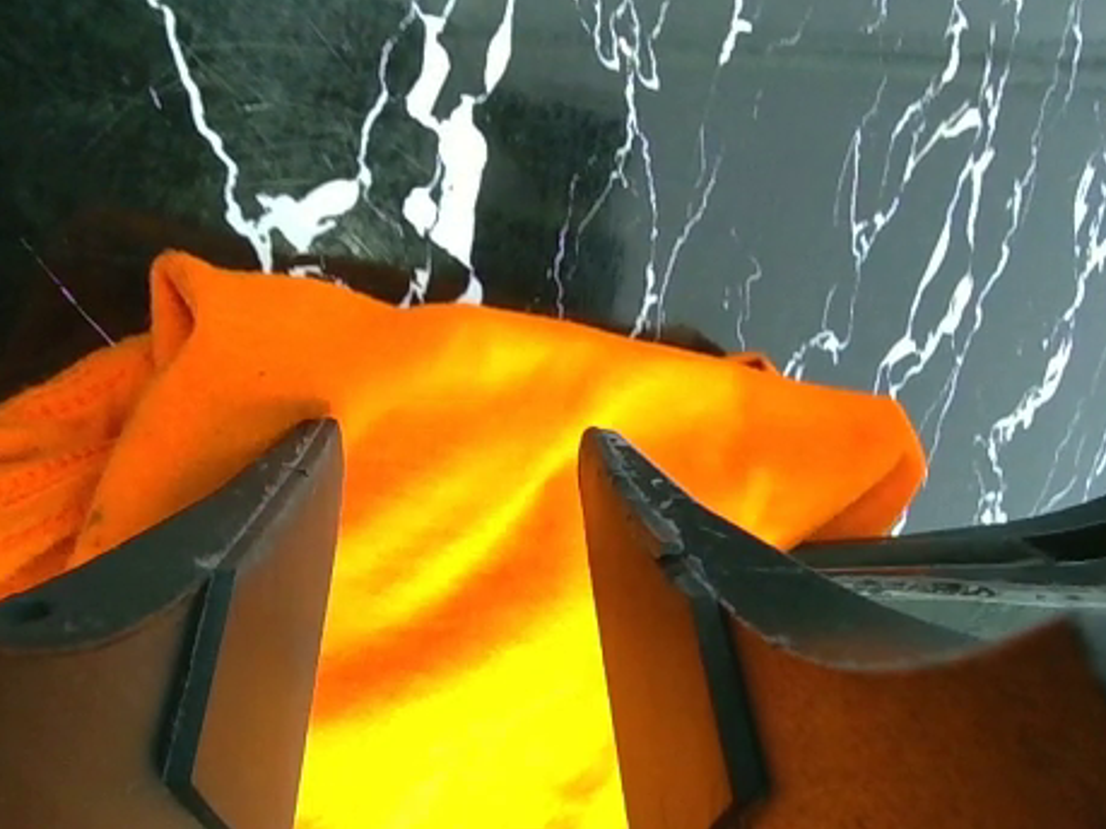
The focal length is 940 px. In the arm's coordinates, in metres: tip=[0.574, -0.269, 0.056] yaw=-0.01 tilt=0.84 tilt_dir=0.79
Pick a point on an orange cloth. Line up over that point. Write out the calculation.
Orange cloth: pixel (459, 774)
Spot straight below the gripper: (417, 430)
Gap right in the image ≈ 0.009 m
Gap up in the image ≈ -0.077 m
Image right, in the arm's axes = (cos(yaw), sin(yaw)) = (cos(-0.01), sin(-0.01)) = (1.000, -0.010)
Image up, in the arm's axes = (-sin(yaw), cos(yaw)) = (0.010, 1.000)
Move = gap right · image right + gap up · image up = 0.009 · (1.000, -0.010) + (-0.077) · (0.010, 1.000) = (0.008, -0.077) m
New position = tip + move = (0.574, -0.269) + (0.008, -0.077) = (0.582, -0.346) m
Length of the move = √(0.008² + (-0.077)²) = 0.077 m
Lined up before moving (within 0.02 m)? 0.077 ≥ 0.02, so no
